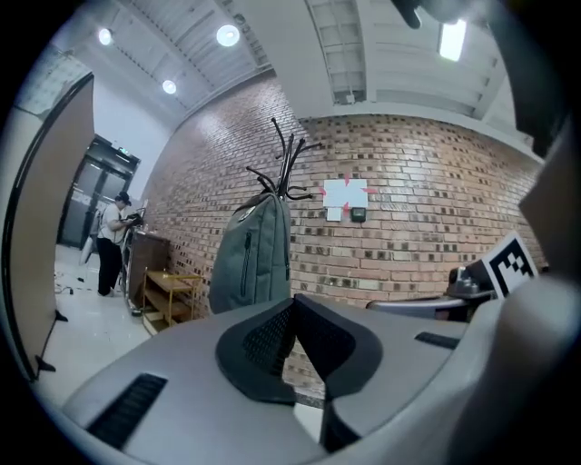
### In this picture, how far from the camera is the point at (x=283, y=134)?
A. 171.2 cm
B. 57.8 cm
C. 83.0 cm
D. 119.2 cm
D

### In this picture, how far from the camera is the point at (x=316, y=251)?
A. 83.0 cm
B. 43.8 cm
A

### In this picture, how far from the camera is the point at (x=307, y=135)?
A. 65.7 cm
B. 108.6 cm
B

### In this picture, how far from the camera is the point at (x=188, y=153)?
A. 114.3 cm
B. 199.6 cm
C. 65.4 cm
D. 37.5 cm
B

### In this picture, how far from the camera is the point at (x=356, y=272)?
A. 118.4 cm
B. 71.5 cm
B

### In this picture, how far from the camera is the point at (x=225, y=133)?
A. 416.7 cm
B. 261.3 cm
C. 163.9 cm
D. 664.5 cm
C

### Taking depth into account, what's the distance between the point at (x=356, y=272) and the point at (x=283, y=134)?
A. 135.8 cm
B. 292.9 cm
A

### What's the depth to the point at (x=175, y=301)?
A. 101.6 cm
B. 53.1 cm
A

